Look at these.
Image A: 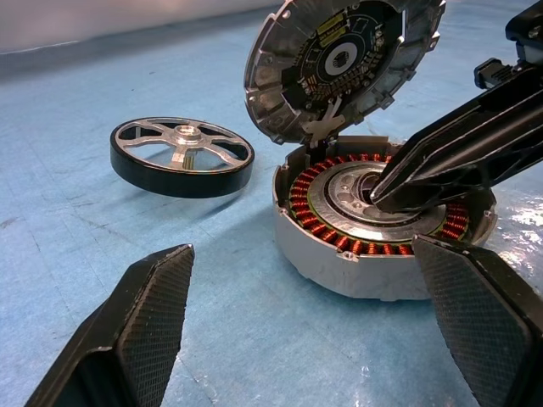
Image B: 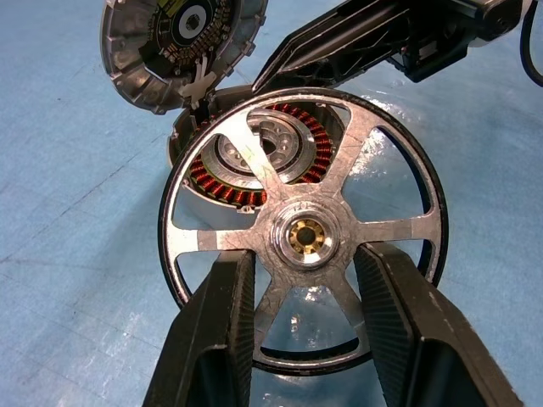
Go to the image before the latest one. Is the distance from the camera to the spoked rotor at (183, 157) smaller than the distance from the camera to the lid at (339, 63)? Nope.
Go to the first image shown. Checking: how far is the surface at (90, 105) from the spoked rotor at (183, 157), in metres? 0.170 metres.
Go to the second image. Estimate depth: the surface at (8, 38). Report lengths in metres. 0.277 metres.
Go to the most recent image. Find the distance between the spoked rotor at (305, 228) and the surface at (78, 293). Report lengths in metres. 0.122 metres.
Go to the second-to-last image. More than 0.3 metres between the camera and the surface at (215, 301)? Nope.
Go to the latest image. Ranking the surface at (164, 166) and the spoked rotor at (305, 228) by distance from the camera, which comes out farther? The surface at (164, 166).
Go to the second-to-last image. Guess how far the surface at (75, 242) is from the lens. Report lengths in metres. 0.168 metres.
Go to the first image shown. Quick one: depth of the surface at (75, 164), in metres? 0.221 metres.
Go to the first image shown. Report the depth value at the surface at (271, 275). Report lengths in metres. 0.152 metres.
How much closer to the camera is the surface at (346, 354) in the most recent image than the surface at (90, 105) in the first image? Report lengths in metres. 0.198 metres.
